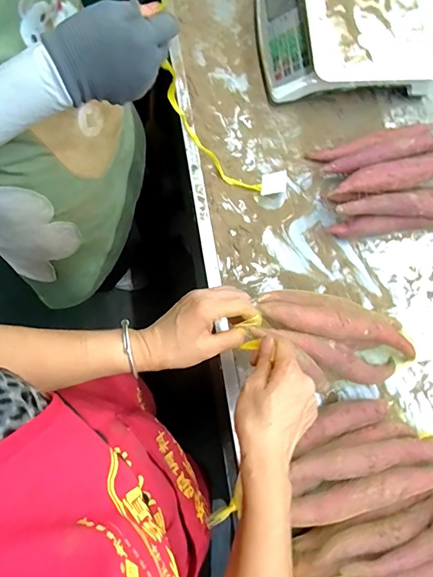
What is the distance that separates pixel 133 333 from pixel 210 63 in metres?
0.531

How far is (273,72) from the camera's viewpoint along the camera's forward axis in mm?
689

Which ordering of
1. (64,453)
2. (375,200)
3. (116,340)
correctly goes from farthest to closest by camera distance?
(375,200) > (116,340) > (64,453)

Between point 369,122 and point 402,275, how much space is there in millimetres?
279

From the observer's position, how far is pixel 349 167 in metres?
0.655

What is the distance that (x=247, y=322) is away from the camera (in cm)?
46.4

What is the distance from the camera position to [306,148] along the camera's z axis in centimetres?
69.5

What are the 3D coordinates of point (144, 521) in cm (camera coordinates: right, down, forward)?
(-5.8, 18.5, 32.8)

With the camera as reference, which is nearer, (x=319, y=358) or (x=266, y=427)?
(x=266, y=427)

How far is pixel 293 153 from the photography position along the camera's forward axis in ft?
2.275

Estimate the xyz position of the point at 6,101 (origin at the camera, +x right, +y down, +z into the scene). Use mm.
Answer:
(-191, -170, 365)

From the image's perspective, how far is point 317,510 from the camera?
498 millimetres

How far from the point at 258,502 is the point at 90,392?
9.41 inches

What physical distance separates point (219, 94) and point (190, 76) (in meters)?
0.057

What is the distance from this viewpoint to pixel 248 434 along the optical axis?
0.375 metres

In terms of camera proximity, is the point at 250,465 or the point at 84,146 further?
the point at 84,146

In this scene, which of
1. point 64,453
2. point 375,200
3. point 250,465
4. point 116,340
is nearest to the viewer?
point 64,453

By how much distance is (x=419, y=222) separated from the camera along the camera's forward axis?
26.43 inches

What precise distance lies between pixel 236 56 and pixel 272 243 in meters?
0.355

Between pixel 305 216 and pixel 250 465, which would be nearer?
pixel 250 465

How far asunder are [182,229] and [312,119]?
0.736 m

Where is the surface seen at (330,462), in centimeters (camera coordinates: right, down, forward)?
(14.0, 21.5, 51.6)

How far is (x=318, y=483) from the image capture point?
0.513m
